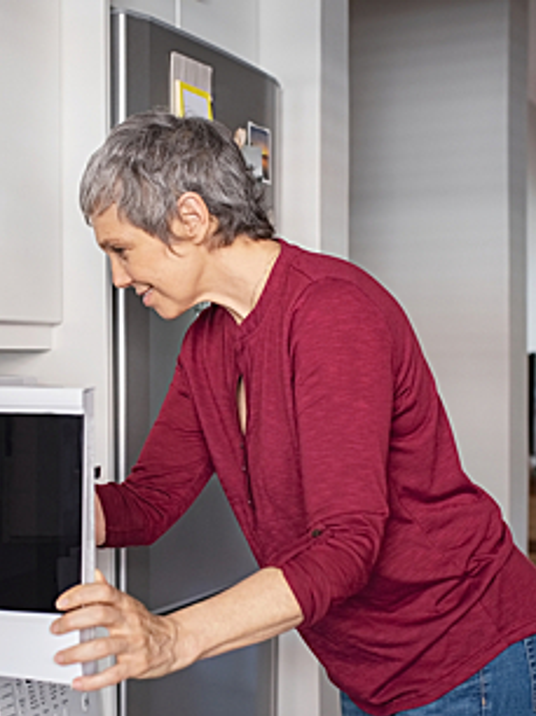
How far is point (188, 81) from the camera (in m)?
1.895
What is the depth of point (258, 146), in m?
2.143
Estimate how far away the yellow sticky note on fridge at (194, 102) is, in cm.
190.0
